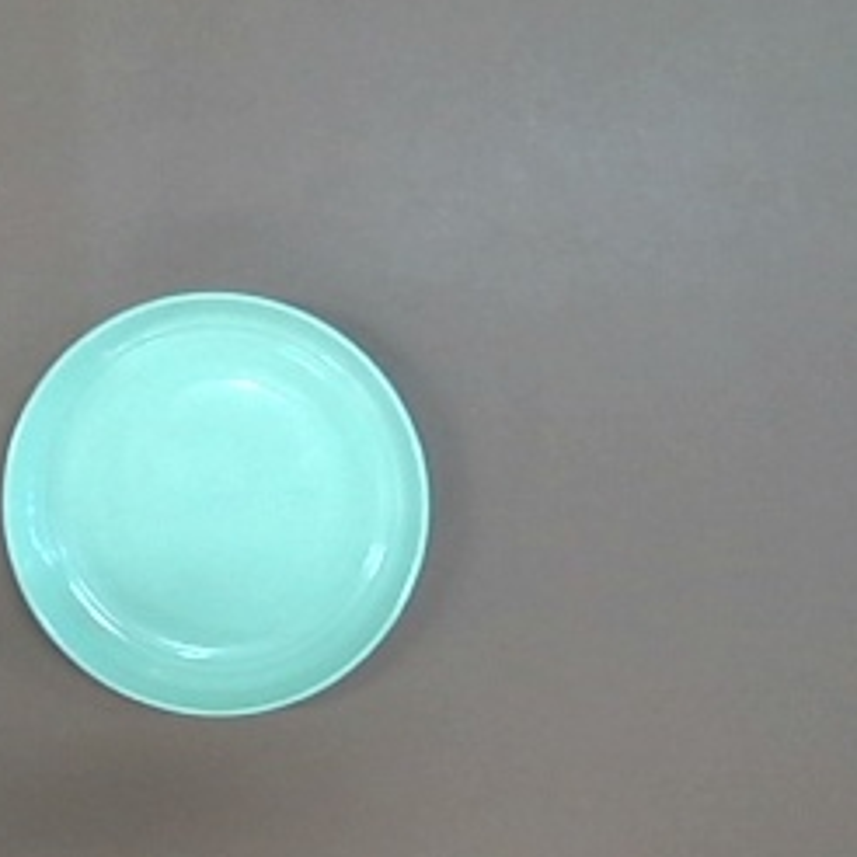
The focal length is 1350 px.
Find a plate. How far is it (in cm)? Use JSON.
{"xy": [221, 506], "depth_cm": 65.0}
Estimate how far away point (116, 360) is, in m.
0.63
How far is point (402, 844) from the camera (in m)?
0.68
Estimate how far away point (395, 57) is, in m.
0.61
